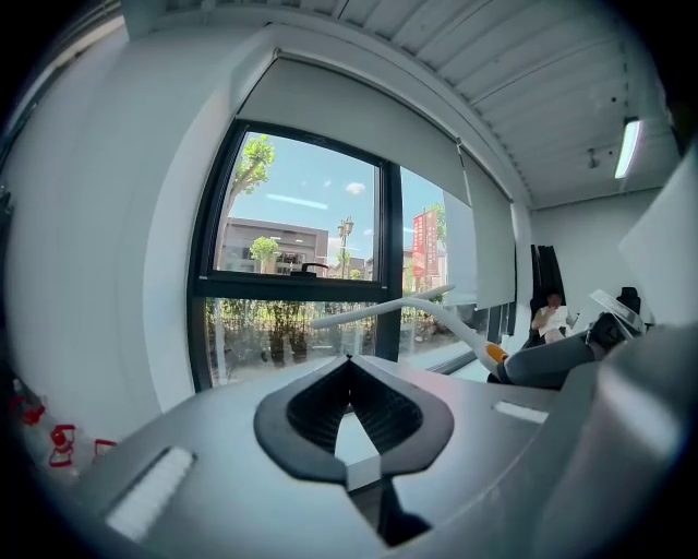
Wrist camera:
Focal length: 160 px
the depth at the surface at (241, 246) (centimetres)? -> That's 59 cm.
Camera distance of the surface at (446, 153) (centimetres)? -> Roughly 105 cm.
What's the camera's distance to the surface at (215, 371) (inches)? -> Estimated at 22 in.
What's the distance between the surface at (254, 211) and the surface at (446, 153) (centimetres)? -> I'd say 149 cm.
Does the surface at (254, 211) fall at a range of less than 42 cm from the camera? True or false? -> False
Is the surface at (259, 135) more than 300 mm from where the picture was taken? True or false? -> True
